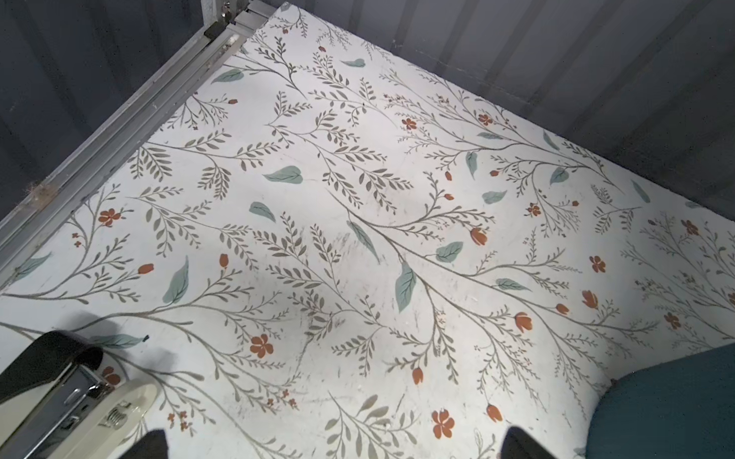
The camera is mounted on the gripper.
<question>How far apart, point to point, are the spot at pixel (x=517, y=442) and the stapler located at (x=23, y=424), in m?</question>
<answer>0.211</answer>
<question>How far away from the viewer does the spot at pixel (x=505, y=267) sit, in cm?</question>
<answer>29.9</answer>
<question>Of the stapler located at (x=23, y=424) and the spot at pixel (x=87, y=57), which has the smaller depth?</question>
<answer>stapler located at (x=23, y=424)</answer>
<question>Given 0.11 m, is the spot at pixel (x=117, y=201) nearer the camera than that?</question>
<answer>No.</answer>
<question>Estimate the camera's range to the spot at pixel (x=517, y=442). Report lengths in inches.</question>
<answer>3.5</answer>
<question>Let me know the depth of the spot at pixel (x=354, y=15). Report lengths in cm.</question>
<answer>41.2</answer>
